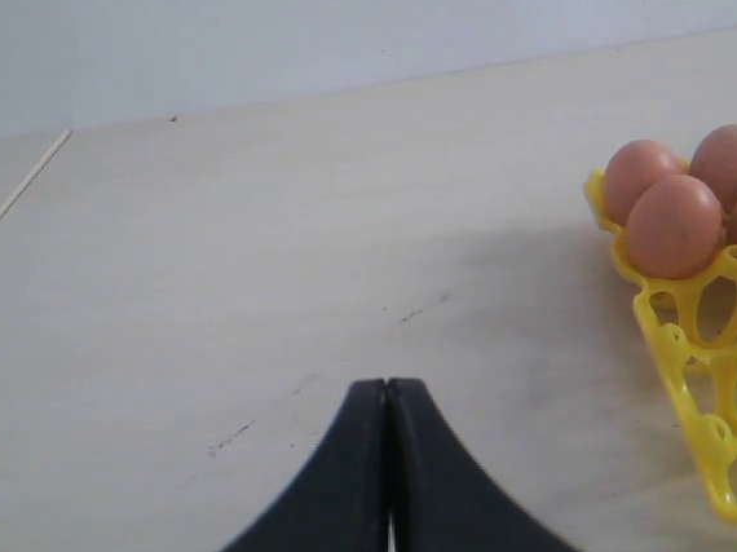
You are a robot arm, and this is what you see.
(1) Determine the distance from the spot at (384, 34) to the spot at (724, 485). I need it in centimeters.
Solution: 51.2 cm
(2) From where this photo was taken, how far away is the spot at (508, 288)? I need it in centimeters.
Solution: 37.0 cm
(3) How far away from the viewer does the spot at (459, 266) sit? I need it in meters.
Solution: 0.393 m
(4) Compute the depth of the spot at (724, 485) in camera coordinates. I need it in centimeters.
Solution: 23.2 cm
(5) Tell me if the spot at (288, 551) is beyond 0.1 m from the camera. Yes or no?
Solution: no
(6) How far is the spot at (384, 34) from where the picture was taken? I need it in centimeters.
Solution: 62.1 cm
